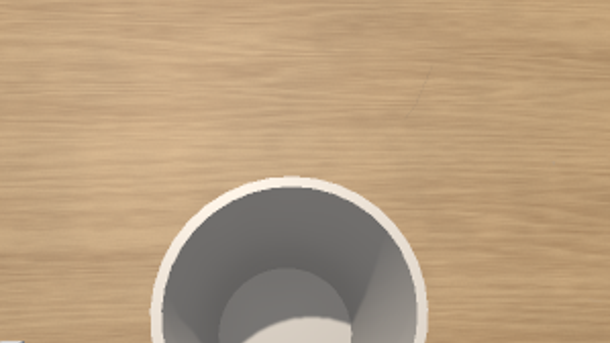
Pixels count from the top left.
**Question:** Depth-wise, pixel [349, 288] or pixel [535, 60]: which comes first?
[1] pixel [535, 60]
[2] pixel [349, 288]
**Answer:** 2

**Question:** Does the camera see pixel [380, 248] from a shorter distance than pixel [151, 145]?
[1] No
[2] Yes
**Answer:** 2

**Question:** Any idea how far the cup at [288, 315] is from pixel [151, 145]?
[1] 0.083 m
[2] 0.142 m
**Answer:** 1

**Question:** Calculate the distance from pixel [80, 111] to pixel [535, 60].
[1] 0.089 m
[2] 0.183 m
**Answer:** 2

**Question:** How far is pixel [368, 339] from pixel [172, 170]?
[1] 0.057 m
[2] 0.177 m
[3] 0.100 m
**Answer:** 3

